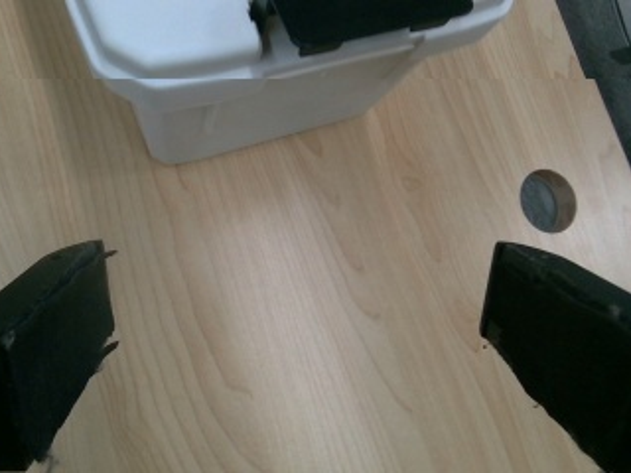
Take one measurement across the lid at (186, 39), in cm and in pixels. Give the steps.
Actual span: about 5.5 cm
Endpoints: (97, 39), (259, 39)
Apparent span = 259 - 97 = 162 px
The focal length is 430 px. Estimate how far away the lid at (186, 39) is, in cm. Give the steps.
Depth = focal length * actual span / apparent span = 430 * 5.5 / 162 = 14.6 cm
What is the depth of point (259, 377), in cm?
26.6
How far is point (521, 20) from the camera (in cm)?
34.2
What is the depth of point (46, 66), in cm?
26.9
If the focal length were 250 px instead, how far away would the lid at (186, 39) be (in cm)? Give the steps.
Depth = focal length * actual span / apparent span = 250 * 5.5 / 162 = 8.5 cm
